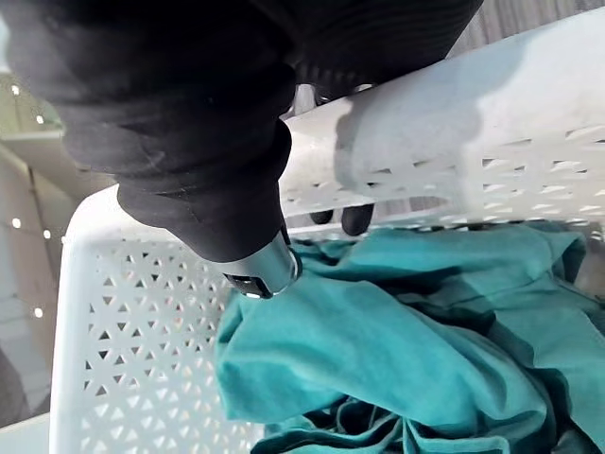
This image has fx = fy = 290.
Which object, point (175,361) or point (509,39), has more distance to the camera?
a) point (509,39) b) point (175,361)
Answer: b
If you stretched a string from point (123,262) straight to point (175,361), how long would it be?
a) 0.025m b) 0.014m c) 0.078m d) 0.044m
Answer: c
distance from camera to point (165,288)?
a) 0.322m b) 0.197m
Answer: b
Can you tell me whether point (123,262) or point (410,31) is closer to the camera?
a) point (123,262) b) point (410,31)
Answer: b
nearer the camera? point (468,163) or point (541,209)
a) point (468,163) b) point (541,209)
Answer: a
